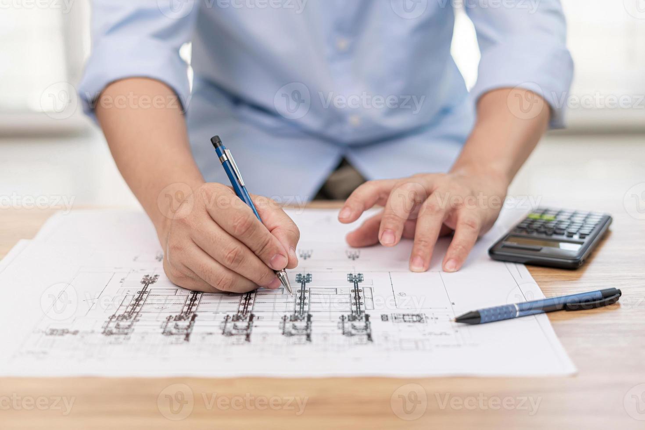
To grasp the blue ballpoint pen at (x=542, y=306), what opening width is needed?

about 0.4in

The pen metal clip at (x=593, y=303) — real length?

about 1.8in

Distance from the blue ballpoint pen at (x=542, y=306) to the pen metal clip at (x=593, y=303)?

about 1.8in

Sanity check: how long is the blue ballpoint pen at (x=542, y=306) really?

about 5.3in

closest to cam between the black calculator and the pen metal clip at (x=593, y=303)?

the pen metal clip

